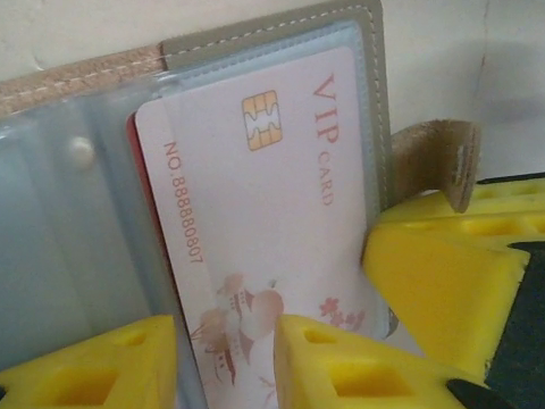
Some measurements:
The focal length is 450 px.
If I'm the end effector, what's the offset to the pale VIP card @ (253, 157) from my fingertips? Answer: 0.006 m to the right, 0.031 m up, 0.024 m forward.
